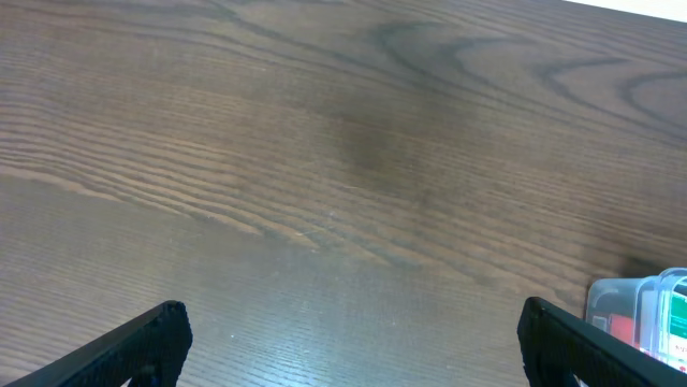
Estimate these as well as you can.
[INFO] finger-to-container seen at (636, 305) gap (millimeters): 326
